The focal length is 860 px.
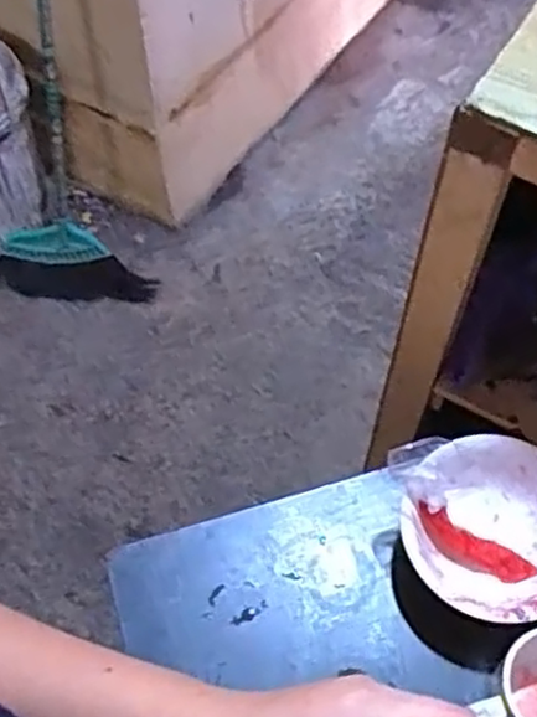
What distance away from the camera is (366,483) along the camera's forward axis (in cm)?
75.5

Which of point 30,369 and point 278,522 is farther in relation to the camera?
point 30,369

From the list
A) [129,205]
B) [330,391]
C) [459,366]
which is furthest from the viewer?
[129,205]

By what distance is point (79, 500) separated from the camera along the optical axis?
148.4 centimetres

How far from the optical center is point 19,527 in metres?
1.45

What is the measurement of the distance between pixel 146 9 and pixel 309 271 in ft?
1.80

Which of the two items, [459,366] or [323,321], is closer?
[459,366]

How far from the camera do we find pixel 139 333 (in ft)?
5.36

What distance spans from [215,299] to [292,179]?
0.35 metres

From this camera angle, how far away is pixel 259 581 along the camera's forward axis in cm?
71.2

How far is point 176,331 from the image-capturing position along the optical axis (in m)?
1.64

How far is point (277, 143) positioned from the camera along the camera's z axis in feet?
6.23

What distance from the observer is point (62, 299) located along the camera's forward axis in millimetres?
1663

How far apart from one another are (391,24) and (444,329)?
1.48 m

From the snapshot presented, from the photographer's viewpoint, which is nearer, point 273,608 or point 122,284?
point 273,608

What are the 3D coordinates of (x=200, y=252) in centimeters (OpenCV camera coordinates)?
(-13.4, -20.7, 170.0)

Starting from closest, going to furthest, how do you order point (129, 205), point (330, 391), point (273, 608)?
1. point (273, 608)
2. point (330, 391)
3. point (129, 205)

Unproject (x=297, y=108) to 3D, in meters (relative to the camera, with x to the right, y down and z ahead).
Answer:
(0.063, -0.545, 1.912)

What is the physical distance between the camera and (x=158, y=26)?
145.8 centimetres

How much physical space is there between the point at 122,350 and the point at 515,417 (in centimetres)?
95.3

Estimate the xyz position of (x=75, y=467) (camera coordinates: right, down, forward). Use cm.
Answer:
(-34.1, 19.2, 150.8)

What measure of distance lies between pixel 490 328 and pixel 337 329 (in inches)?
30.27

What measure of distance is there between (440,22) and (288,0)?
0.41 m
